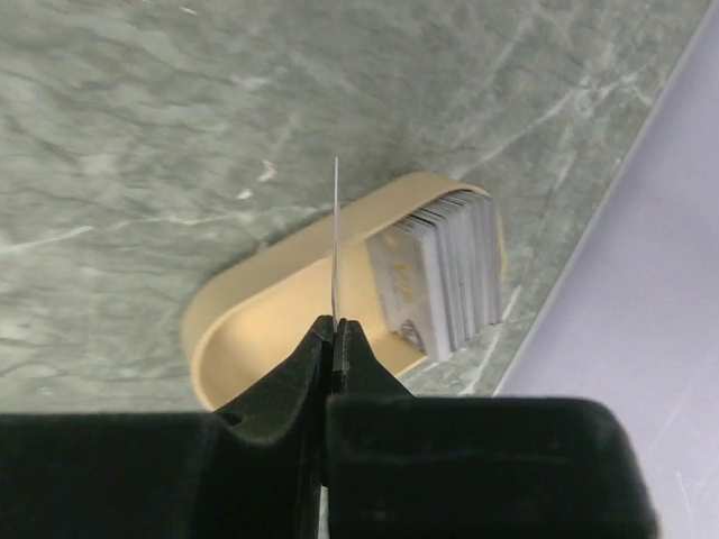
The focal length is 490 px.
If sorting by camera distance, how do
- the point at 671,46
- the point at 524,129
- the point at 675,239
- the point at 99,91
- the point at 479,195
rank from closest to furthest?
1. the point at 99,91
2. the point at 479,195
3. the point at 524,129
4. the point at 671,46
5. the point at 675,239

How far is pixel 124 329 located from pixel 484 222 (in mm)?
197

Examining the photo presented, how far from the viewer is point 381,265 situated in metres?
0.289

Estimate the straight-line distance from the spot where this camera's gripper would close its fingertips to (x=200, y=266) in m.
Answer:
0.128

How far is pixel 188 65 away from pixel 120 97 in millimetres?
32

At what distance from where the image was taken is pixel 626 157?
1.356 ft

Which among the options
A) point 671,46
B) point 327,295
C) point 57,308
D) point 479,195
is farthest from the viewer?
point 671,46

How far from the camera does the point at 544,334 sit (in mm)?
458

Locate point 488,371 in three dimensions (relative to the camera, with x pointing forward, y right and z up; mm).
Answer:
(418, 110, -87)

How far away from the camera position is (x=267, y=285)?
23.4 centimetres

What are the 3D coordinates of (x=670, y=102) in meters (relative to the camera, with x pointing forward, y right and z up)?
(0.418, 0.269, 0.144)

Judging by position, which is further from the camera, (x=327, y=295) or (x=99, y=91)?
(x=327, y=295)

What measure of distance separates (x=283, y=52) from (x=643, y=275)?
0.354 m

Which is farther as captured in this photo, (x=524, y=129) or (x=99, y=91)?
(x=524, y=129)

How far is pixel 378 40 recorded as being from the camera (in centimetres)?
25.0

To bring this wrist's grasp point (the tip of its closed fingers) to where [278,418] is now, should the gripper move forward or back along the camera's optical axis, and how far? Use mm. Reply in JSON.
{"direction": "back", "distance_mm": 76}

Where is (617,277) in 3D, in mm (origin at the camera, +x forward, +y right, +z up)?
(433, 230, -7)

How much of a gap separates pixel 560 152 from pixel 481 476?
0.363 meters

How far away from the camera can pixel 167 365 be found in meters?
0.264

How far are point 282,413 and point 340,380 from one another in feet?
0.060

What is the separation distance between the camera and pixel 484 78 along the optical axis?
0.293 meters

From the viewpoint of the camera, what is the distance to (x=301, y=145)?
252 millimetres

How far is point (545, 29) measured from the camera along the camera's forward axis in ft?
0.990

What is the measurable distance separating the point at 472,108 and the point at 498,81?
2.4 cm

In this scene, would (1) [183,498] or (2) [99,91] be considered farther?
(2) [99,91]

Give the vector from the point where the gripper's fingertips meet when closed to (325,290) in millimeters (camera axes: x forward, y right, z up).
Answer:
(144, -14, 6)

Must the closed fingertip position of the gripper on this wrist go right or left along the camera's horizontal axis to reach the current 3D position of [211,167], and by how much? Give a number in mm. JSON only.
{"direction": "left", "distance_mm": 65}
